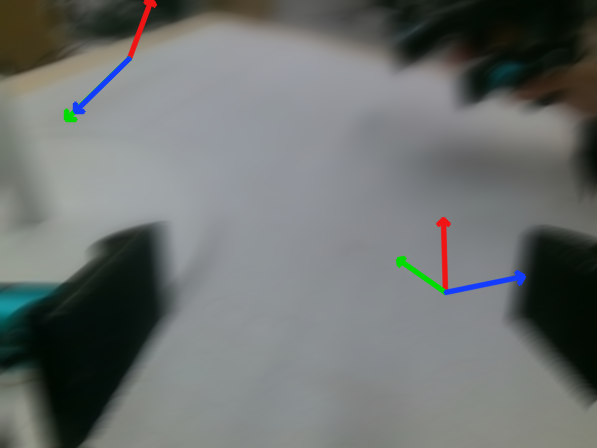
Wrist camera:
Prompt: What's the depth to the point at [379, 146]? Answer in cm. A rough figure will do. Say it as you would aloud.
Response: Thirty-seven centimetres.

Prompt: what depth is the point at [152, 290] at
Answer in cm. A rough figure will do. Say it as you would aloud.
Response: Nine centimetres.

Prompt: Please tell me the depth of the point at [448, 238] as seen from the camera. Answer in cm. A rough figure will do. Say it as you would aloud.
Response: Twenty-eight centimetres.

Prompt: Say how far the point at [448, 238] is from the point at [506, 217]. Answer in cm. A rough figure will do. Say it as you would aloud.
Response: Six centimetres.

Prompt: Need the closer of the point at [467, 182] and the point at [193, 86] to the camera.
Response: The point at [467, 182].

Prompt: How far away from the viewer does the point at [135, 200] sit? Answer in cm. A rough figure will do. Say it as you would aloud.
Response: Twenty-six centimetres.

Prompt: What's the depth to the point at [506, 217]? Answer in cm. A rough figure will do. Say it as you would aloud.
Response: Thirty-one centimetres.

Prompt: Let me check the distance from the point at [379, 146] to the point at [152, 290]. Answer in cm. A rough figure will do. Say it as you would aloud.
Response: Thirty-one centimetres.

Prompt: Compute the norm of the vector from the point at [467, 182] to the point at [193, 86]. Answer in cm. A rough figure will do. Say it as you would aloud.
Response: Twenty-nine centimetres.

